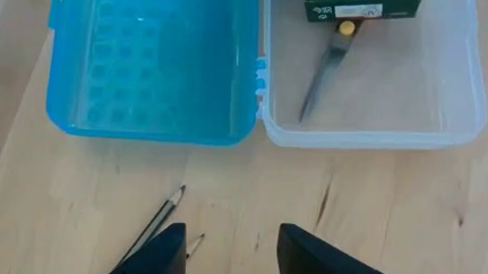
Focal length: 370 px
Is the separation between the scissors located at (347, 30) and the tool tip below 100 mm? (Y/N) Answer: N.
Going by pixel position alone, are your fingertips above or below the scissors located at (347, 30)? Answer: Below.
